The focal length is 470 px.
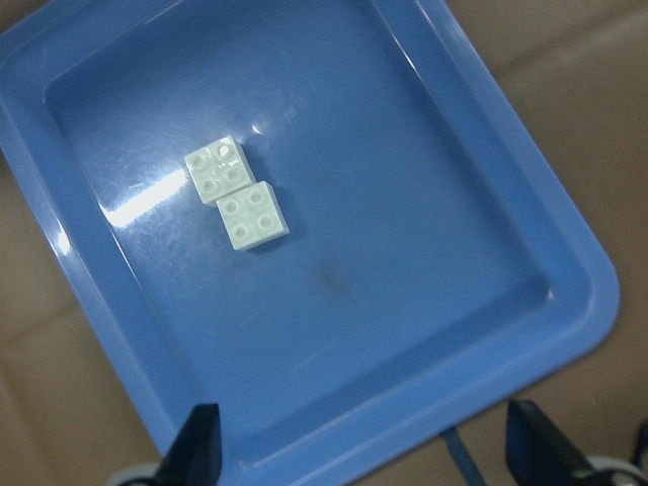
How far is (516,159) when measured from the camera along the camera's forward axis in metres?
0.25

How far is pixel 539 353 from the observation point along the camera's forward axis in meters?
0.24

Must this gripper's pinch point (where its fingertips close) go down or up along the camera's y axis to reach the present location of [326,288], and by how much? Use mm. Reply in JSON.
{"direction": "up", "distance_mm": 31}

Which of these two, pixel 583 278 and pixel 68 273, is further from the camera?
pixel 68 273

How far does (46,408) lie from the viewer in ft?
0.99

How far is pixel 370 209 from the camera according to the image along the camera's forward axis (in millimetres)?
285

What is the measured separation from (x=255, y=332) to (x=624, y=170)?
23.9cm

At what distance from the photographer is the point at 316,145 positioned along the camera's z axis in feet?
0.96

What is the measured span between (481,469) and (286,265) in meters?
0.17

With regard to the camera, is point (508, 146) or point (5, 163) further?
point (5, 163)

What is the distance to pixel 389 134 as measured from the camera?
0.29 m

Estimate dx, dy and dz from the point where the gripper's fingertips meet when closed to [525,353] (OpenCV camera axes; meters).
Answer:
(0.091, -0.001, 0.084)

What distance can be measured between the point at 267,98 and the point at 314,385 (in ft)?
0.59

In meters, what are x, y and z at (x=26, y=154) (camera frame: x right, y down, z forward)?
(-0.185, -0.052, 0.284)

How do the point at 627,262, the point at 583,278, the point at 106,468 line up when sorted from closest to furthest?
the point at 583,278 < the point at 627,262 < the point at 106,468

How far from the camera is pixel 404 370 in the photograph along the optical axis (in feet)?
0.91

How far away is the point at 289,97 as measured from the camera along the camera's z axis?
29.6cm

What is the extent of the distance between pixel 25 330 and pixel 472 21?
1.138ft

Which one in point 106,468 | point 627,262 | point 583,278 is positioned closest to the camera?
point 583,278

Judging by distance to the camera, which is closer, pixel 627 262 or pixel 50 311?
pixel 627 262

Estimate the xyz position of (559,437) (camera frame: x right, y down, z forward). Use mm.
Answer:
(59, 51, 120)

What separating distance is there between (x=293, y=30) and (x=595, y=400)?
0.29 metres

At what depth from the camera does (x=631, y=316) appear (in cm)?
26.7

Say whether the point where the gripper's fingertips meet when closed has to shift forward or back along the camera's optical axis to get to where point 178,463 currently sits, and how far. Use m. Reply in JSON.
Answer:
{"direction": "back", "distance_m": 0.048}

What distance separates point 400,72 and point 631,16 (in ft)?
0.46

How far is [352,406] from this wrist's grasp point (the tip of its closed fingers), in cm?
12.6

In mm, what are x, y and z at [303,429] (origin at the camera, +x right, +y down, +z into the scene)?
(-16, 115, 282)
